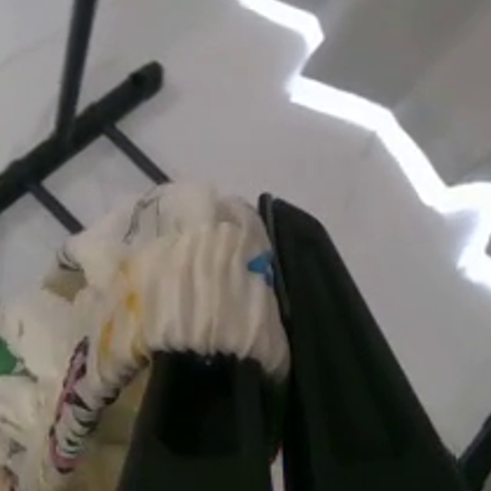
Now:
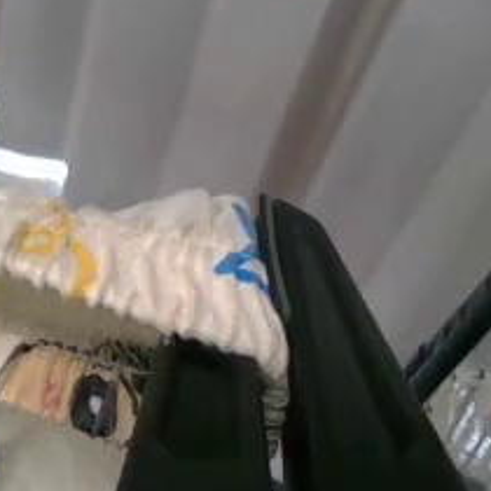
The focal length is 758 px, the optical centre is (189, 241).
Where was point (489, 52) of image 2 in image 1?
out of view
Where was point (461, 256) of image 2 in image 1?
out of view
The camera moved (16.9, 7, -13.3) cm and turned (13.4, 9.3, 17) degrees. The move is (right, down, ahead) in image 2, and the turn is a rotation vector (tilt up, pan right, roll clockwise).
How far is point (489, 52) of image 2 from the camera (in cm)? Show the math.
In image 1: out of view, so can't triangulate
Depth ≈ 89.7 cm
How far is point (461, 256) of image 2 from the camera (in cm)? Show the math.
In image 1: out of view, so can't triangulate
Depth ≈ 108.7 cm
